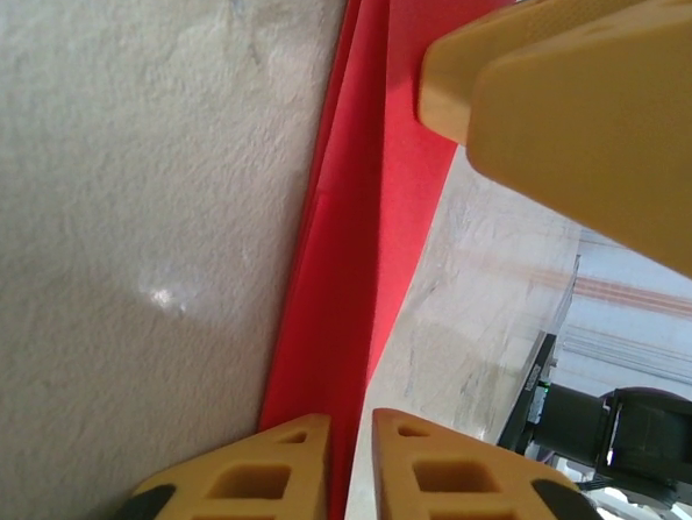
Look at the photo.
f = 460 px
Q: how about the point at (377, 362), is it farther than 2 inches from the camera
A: Yes
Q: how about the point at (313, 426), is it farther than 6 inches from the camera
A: No
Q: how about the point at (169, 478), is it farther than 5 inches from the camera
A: No
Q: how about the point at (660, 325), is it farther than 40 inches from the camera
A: No
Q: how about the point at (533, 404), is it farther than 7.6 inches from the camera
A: Yes
